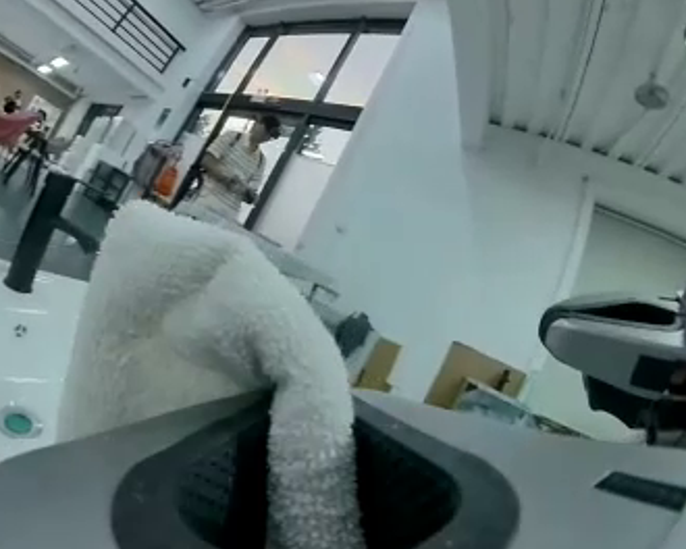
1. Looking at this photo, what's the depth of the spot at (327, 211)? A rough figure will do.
11 ft
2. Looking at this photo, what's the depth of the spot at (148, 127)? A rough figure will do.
15 ft
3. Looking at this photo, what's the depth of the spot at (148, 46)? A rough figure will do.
14 ft
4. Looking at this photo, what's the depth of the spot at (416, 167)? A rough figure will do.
10 ft
